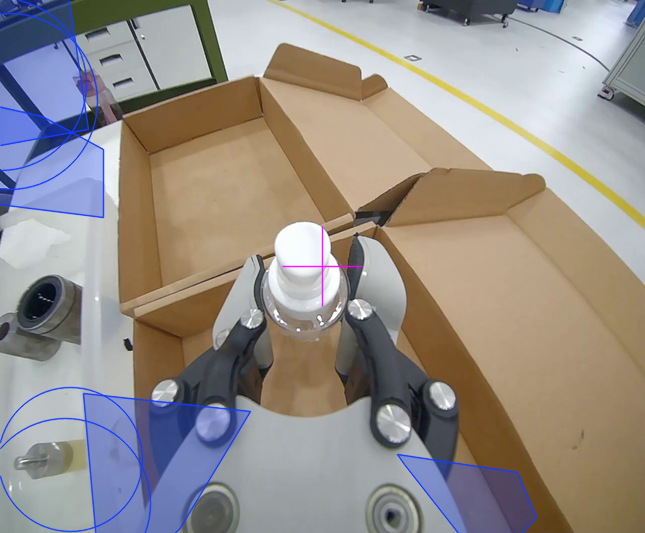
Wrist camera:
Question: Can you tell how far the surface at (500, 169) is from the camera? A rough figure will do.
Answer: 4 feet.

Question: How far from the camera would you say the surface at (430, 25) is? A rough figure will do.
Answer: I'd estimate 8 feet.

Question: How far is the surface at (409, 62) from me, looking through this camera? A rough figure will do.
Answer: It's about 6 feet away.

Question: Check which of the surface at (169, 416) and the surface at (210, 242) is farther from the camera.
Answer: The surface at (210, 242) is further.

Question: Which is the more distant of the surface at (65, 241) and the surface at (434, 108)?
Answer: The surface at (434, 108) is deeper.

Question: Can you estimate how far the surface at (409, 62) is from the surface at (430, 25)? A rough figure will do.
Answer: Approximately 4 feet.

